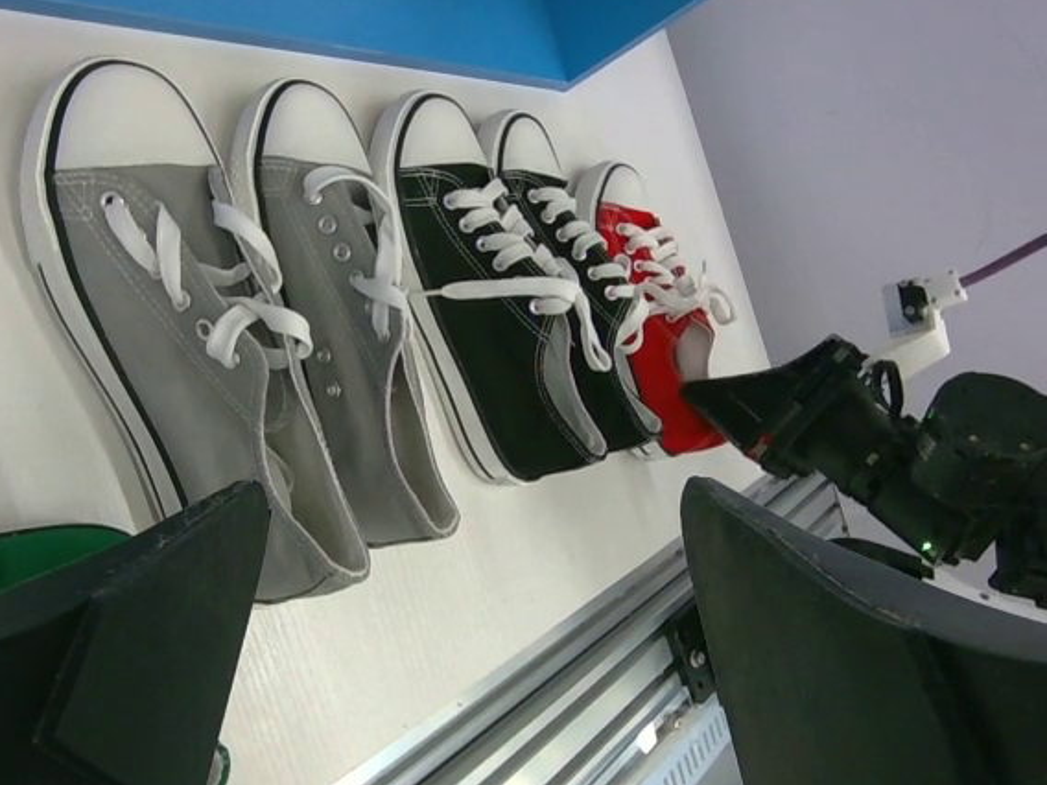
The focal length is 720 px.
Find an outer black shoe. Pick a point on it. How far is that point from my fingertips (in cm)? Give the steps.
Where the fingertips would meet: pixel (471, 497), depth ≈ 14.9 cm
Outer black shoe: pixel (491, 306), depth ≈ 42.5 cm
Forward = object depth − fingertip depth = 42.5 − 14.9 = 27.6 cm
Right of the fingertips ≈ 1.4 cm
Down from the fingertips ≈ -7.7 cm
Straight-line distance = √(forward² + right² + down²) = √(27.6² + 1.4² + (-7.7)²) = 28.7 cm
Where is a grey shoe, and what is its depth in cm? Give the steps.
Location: (185, 339)
Opposite edges: (61, 79), (318, 592)
Apparent span = √((318 − 61)² + (592 − 79)²) = 574 px
True span ≈ 23.8 cm
Distance from the camera = focal length × true span / apparent span = 720 × 23.8 / 574 = 29.9 cm
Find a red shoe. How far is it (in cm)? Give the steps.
Location: (671, 356)
Opposite edges: (622, 165), (718, 445)
Apparent span = √((718 − 622)² + (445 − 165)²) = 296 px
True span ≈ 24.0 cm
Distance from the camera = focal length × true span / apparent span = 720 × 24.0 / 296 = 58.4 cm
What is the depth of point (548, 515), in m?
0.500
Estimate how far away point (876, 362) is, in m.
0.461
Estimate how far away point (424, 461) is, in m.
0.345
